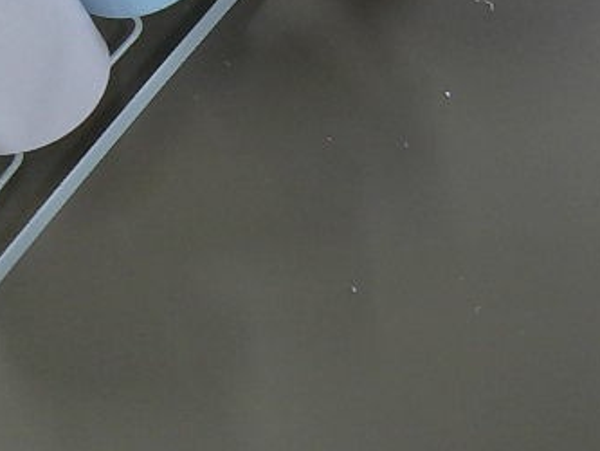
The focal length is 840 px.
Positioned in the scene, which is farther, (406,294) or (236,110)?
(236,110)

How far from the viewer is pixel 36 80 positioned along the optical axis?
0.32 metres

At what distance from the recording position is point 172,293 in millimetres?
412

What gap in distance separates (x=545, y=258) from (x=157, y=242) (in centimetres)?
18.9

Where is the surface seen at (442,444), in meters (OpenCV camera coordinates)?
(0.066, 0.101, 0.385)

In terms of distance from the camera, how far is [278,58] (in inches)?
17.10

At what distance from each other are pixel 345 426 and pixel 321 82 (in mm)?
171

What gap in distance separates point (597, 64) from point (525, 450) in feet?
0.65

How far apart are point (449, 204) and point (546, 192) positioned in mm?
49

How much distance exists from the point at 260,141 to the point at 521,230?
138 millimetres

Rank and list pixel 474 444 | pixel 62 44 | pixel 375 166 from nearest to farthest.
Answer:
pixel 62 44
pixel 474 444
pixel 375 166

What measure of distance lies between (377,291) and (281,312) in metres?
0.05

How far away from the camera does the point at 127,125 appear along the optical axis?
0.43 m

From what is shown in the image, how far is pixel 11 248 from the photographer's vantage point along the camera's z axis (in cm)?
41.1

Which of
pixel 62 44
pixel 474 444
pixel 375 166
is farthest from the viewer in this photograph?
pixel 375 166

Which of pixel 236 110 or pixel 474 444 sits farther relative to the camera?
pixel 236 110

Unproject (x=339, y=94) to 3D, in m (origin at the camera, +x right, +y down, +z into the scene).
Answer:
(0.020, -0.067, 0.427)

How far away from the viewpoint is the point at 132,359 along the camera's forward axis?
0.41 metres

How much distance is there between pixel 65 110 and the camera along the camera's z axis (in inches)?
13.23

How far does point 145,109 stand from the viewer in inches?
17.11

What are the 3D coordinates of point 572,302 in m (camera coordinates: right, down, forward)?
(0.130, 0.037, 0.394)

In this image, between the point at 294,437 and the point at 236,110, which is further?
the point at 236,110

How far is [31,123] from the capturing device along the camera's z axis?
0.33 m
